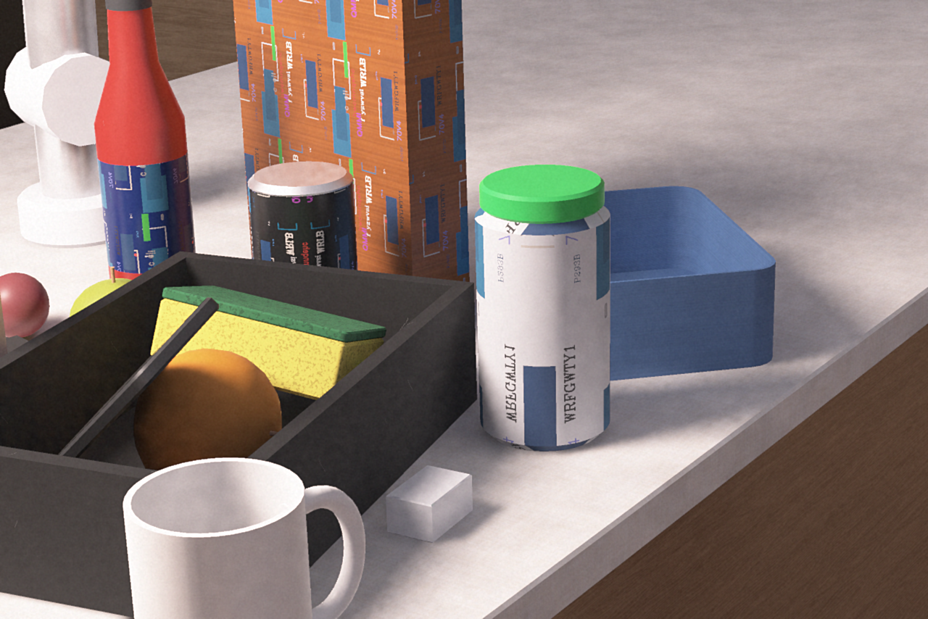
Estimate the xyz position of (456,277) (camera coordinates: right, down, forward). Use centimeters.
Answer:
(-0.5, -2.1, 124.8)

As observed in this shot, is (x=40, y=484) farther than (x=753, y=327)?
No

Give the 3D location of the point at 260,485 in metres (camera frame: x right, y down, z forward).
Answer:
(-0.089, 0.077, 0.805)

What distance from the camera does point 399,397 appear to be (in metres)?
1.002

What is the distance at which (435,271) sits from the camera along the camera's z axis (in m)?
1.233

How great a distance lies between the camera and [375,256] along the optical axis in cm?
124.5

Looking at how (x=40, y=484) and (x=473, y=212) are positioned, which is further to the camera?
(x=473, y=212)

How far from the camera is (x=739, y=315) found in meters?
1.141

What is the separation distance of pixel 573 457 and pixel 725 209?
48.7 cm

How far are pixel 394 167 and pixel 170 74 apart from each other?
4.332 metres

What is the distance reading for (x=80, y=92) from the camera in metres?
1.391

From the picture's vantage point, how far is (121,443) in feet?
3.481

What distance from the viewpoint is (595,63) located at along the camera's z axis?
6.510 ft

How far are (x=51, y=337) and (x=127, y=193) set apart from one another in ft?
0.694

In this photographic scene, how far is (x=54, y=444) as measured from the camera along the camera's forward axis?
3.398 ft

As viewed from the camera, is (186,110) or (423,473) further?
(186,110)

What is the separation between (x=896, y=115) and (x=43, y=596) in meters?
1.092
